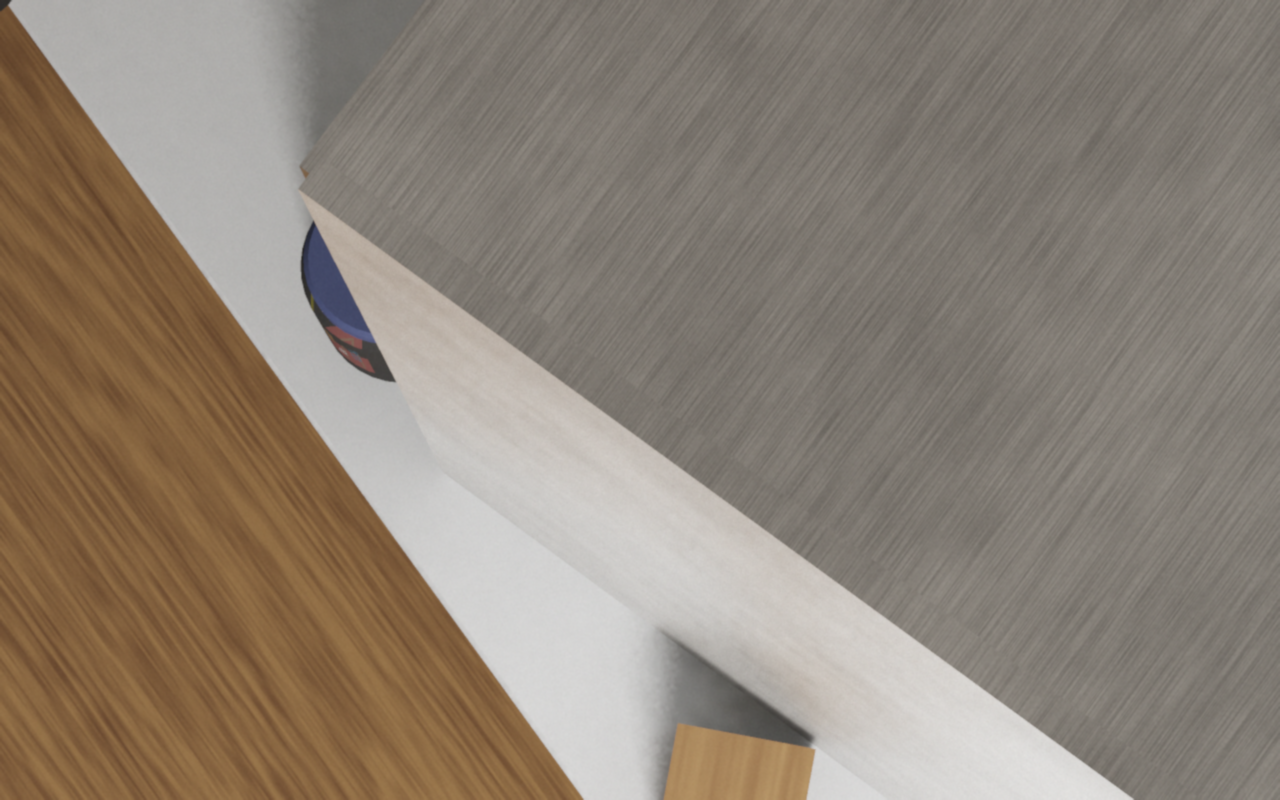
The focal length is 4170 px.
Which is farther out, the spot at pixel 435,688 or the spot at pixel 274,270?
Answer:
the spot at pixel 435,688
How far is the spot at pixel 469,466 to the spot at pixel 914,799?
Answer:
22 centimetres
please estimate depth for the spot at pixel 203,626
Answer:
241 centimetres
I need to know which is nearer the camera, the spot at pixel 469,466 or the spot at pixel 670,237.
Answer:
the spot at pixel 670,237
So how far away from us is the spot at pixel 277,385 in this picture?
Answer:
242 centimetres
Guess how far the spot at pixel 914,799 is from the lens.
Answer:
162 centimetres
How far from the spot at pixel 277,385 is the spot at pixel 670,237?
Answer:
137 centimetres
